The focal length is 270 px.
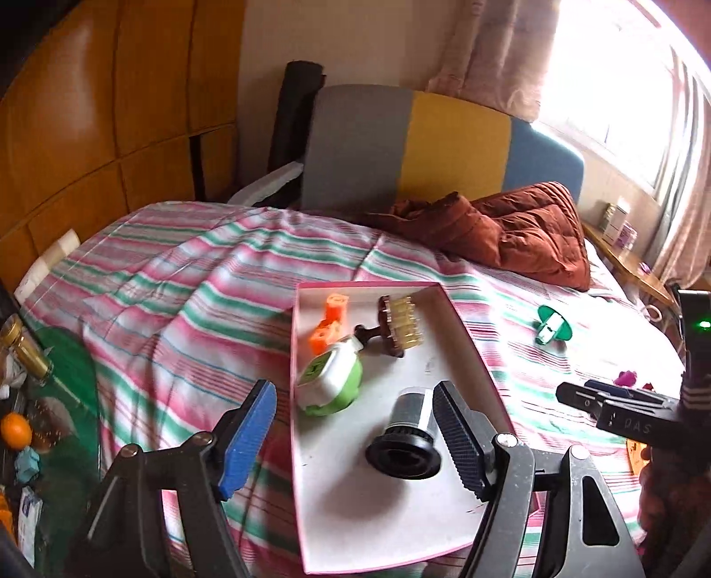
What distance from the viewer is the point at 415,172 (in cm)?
87.8

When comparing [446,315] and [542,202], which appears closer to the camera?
[446,315]

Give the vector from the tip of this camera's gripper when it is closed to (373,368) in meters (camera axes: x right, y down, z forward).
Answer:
(0.021, 0.024, 0.146)

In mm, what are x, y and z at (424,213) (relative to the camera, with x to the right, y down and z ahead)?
(126, -174, 454)

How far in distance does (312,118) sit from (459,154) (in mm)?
570

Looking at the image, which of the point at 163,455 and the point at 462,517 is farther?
the point at 462,517

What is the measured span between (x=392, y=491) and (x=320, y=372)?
0.380 ft

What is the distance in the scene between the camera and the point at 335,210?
1024 millimetres

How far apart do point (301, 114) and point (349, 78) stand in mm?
298

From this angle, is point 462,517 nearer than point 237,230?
Yes

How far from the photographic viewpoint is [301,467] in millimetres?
195

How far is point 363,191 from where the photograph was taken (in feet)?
3.152

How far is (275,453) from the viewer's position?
0.201 meters

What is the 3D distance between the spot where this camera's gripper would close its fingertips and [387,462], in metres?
0.086

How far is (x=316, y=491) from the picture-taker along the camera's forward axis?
7.12 inches

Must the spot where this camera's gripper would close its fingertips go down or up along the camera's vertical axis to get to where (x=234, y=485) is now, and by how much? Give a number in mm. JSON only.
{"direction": "down", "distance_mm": 20}

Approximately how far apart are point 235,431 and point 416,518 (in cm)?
17.7

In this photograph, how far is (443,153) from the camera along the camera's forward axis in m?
0.820

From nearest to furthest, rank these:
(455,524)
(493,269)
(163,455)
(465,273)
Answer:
(163,455)
(455,524)
(465,273)
(493,269)

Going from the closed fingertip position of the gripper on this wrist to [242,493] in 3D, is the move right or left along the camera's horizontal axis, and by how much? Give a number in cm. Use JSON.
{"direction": "left", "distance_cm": 8.9}

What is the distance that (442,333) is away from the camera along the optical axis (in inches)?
12.61

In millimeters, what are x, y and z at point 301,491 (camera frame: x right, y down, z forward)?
(-40, 142, 179)

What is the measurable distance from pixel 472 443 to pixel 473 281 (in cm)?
37.3

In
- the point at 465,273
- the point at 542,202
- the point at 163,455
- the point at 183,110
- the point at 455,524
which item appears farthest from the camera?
the point at 183,110

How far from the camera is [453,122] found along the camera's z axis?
760 millimetres

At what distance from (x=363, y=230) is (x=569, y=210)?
565mm

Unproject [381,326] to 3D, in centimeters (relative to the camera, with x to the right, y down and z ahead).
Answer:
(2.7, 1.4, 25.9)
